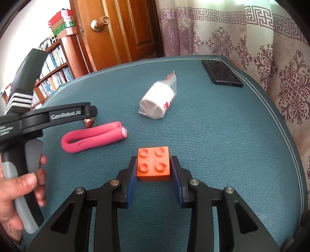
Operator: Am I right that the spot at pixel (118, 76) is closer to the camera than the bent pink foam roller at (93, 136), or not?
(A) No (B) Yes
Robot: A
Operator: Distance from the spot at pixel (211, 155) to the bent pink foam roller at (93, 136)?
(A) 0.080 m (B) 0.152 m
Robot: B
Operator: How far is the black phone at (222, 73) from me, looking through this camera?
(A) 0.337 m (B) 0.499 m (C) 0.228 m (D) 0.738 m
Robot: C
